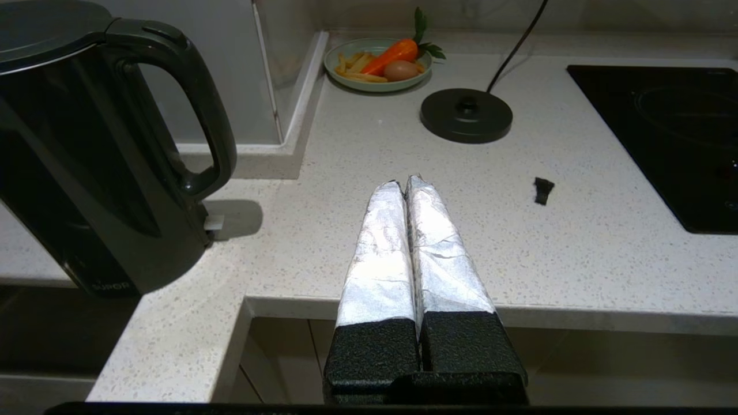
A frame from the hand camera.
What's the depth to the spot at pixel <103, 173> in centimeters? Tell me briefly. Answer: The spot at pixel <103, 173> sits 28.7 centimetres from the camera.
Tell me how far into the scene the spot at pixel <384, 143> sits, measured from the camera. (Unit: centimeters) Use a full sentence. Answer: Seen from the camera, the spot at pixel <384, 143> lies at a depth of 54.7 centimetres.
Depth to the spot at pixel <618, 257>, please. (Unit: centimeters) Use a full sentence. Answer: The z-distance from the camera to the spot at pixel <618, 257> is 40.1 centimetres.
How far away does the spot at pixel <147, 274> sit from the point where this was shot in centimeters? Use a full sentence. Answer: The camera is separated from the spot at pixel <147, 274> by 35.6 centimetres.
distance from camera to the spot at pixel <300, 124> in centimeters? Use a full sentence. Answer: The photo places the spot at pixel <300, 124> at a depth of 50.9 centimetres.
